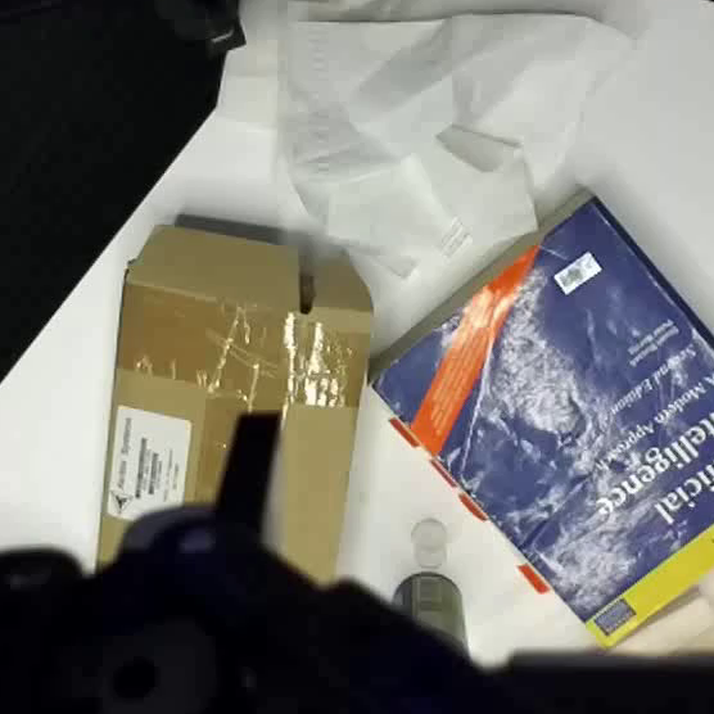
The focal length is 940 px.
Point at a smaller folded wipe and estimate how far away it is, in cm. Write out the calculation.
Pixel: (444, 191)
Endpoints: (284, 171), (583, 6)
Apparent size = sqrt((583 - 284)^2 + (171 - 6)^2) = 342 px
Actual size: about 21.4 cm
Depth = focal length * actual size / apparent size = 940 * 21.4 / 342 = 58.8 cm
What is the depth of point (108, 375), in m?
0.646
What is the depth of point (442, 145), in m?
0.605
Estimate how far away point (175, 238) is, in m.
0.578
